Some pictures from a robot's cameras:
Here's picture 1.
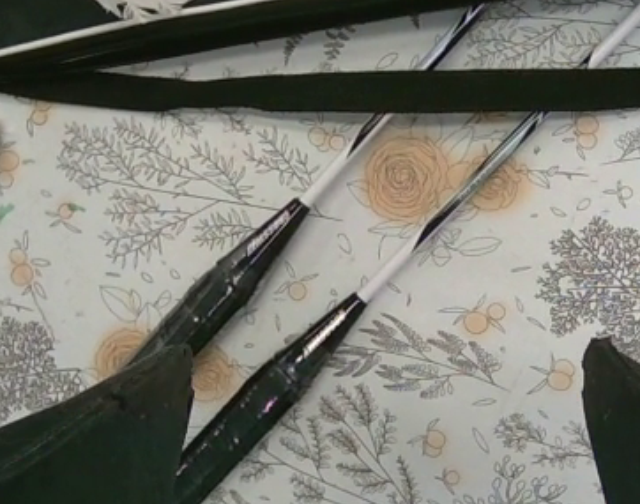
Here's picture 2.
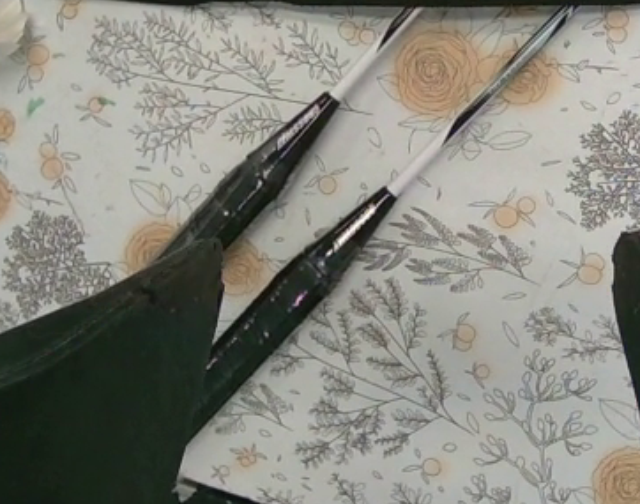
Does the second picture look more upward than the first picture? No
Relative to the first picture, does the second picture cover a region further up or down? Down
